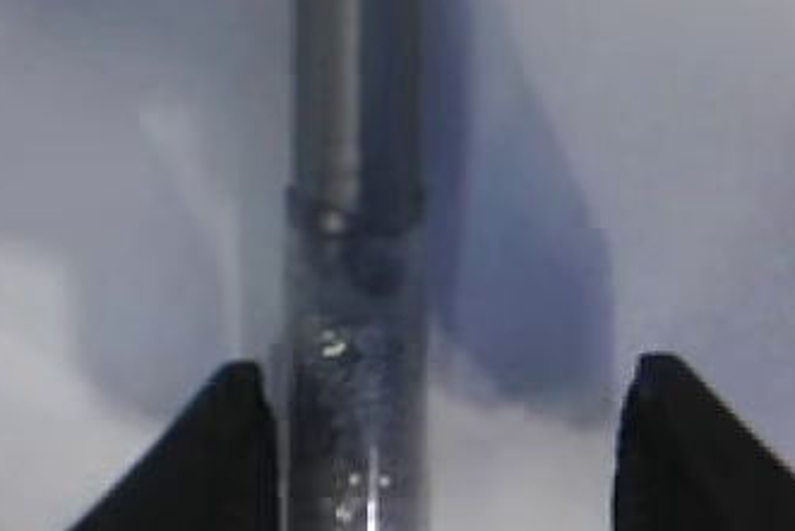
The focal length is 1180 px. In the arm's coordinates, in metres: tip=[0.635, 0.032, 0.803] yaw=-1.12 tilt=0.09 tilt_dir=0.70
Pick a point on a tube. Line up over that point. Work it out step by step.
Tube: pixel (356, 217)
Going straight down, the gripper lands at: (440, 377)
Error right in the image ≈ -0.008 m
Error up in the image ≈ 0.020 m
Image right, in the arm's axes = (cos(yaw), sin(yaw)) = (cos(-1.12), sin(-1.12)) = (0.436, -0.900)
Image up, in the arm's axes = (-sin(yaw), cos(yaw)) = (0.900, 0.436)
Move = error right · image right + error up · image up = -0.008 · (0.436, -0.900) + 0.020 · (0.900, 0.436) = (0.015, 0.016) m
Goal = tip + move = (0.635, 0.032) + (0.015, 0.016) = (0.650, 0.048) m
Distance to move = √(0.015² + 0.016²) = 0.022 m
Already lined up (within 0.02 m)? 0.022 ≥ 0.02, so no
